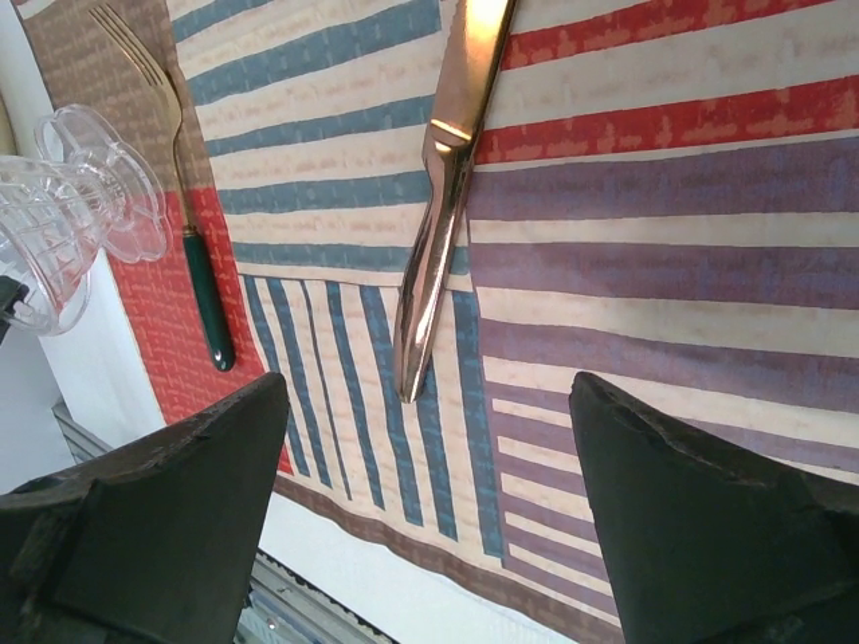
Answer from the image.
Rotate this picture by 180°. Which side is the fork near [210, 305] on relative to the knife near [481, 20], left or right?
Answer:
Right.
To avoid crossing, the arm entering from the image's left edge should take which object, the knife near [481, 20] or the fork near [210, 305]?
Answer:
The fork.
